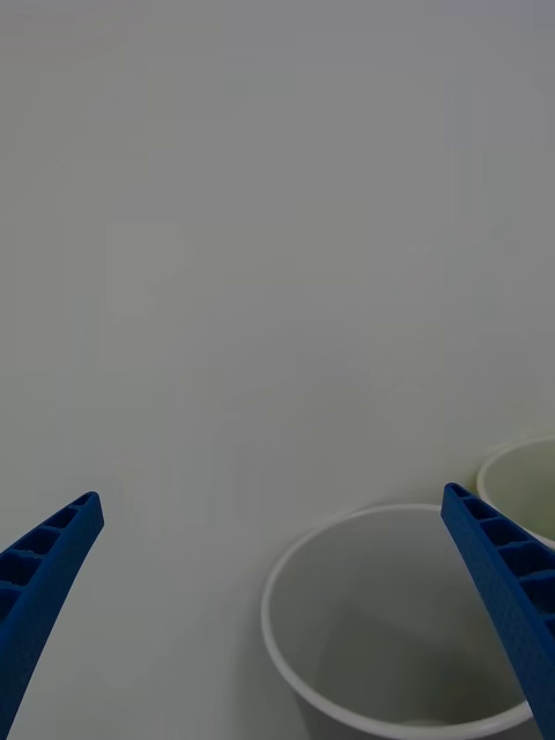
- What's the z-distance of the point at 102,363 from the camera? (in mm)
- approximately 325 millimeters
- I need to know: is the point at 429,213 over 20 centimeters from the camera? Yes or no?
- yes
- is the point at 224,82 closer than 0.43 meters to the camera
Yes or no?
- yes
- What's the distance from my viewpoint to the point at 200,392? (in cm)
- approximately 35.1 centimeters
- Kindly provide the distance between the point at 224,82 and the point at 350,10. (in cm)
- approximately 12.6 centimeters
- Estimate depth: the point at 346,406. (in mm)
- approximately 397 millimeters
